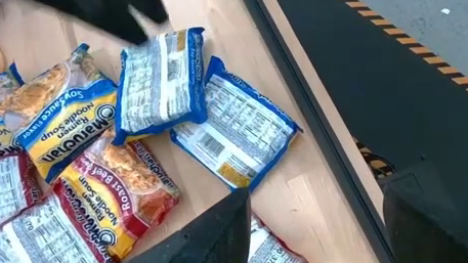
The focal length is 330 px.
- Estimate the left/right move needed to align the gripper with the blue-and-yellow noodle packet seen at <56, 113>. (Unit: inches)
- left by 10.7 inches
- Determine the axial distance between the fingertips and the blue noodle packet seen at <239, 143>. (Unit: inches)
- 9.7 inches
- To grab the blue noodle packet seen at <239, 143>, do I steer left or right?
- left
- In gripper-forward terms, how far away is the blue-and-yellow noodle packet seen at <56, 113> from the tips? (Unit: inches)
- 10.8 inches
